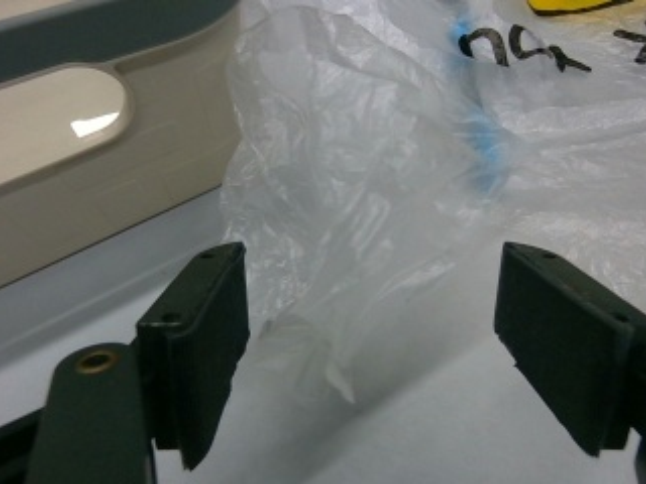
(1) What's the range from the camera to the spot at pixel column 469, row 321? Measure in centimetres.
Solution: 15.6 cm
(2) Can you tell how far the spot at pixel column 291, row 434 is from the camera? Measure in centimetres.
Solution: 13.7 cm
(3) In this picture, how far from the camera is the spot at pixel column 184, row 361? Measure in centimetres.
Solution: 6.7 cm
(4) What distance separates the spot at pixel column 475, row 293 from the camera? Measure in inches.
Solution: 6.4 in
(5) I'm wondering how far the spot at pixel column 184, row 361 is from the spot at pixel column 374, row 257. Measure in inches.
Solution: 4.4 in
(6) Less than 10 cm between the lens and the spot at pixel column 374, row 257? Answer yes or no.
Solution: no
